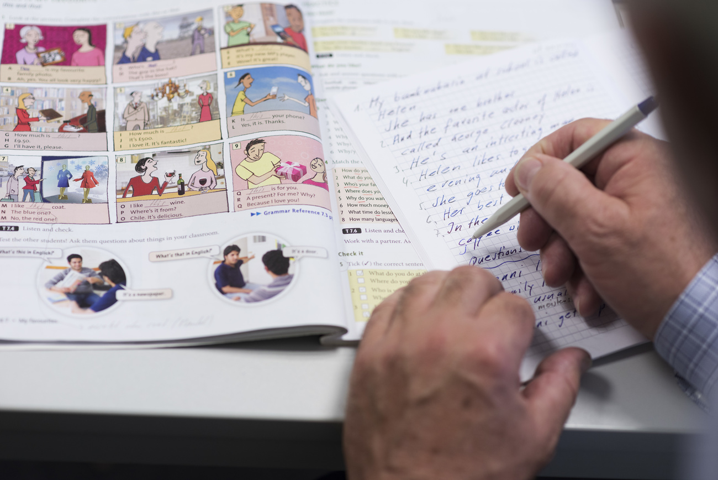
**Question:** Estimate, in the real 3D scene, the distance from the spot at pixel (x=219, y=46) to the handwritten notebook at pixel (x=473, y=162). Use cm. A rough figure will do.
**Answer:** 17

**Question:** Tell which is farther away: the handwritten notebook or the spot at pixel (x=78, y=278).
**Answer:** handwritten notebook

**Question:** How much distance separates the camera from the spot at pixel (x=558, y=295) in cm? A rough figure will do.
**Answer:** 32

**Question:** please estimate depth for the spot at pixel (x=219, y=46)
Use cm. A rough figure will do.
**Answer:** 39

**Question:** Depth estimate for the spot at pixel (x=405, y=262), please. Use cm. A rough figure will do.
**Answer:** 33

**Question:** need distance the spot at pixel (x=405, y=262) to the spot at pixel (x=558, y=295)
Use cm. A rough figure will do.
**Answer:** 8

